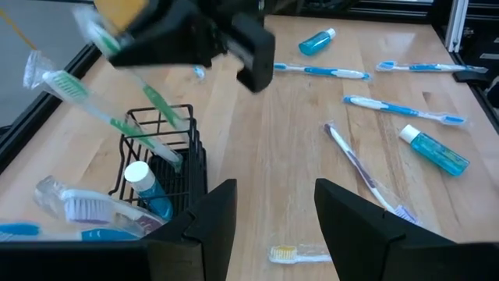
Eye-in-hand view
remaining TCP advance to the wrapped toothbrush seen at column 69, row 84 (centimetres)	10.1
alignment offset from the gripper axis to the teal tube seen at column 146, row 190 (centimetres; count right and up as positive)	(-11.0, -6.9)
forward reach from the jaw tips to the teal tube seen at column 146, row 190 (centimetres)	11.4
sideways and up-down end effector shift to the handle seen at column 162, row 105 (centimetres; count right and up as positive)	(-10.6, 0.1)
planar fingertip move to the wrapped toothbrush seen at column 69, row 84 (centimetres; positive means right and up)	(-15.2, 3.2)
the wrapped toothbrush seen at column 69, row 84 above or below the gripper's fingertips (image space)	above
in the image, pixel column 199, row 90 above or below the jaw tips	above
